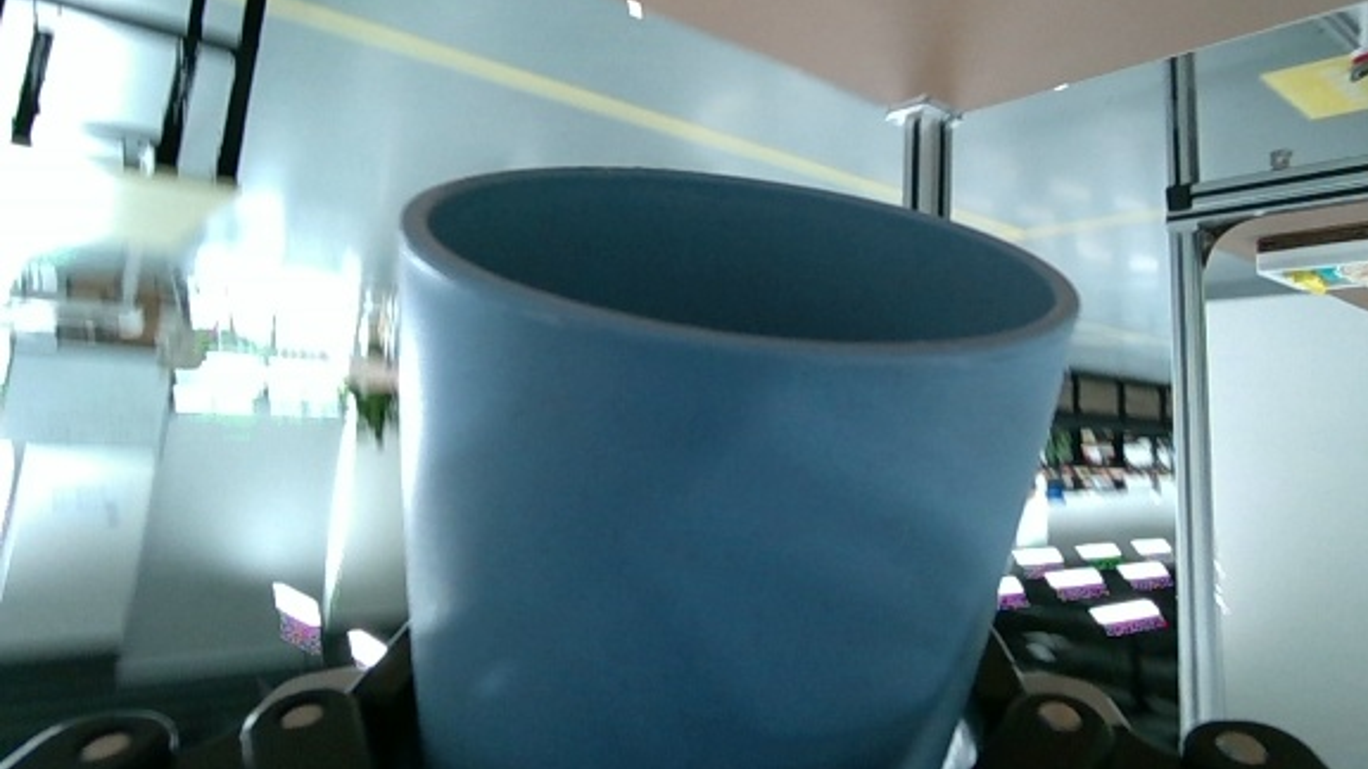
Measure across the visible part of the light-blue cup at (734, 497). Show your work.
Real span ≈ 6.5 cm
Edges: (401, 484), (1023, 509)
Apparent span = sqrt((1023 - 401)^2 + (509 - 484)^2) = 623 px
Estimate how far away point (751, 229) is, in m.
0.138
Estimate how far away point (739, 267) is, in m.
0.139
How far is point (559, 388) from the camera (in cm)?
7.8
